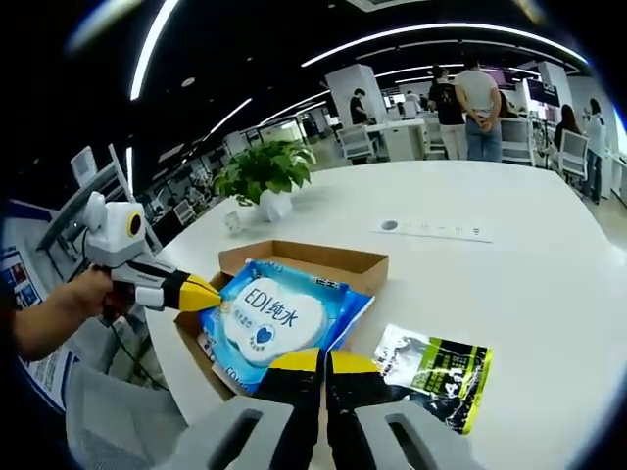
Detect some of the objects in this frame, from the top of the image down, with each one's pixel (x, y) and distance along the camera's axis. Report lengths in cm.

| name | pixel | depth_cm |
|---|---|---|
| gray office chair | [435, 144] | 233.2 |
| gray office chair | [357, 146] | 294.1 |
| green potted plant | [264, 175] | 63.4 |
| gray office chair | [183, 211] | 421.4 |
| blue wet wipes pack | [268, 311] | 16.4 |
| brown cardboard box | [189, 328] | 33.8 |

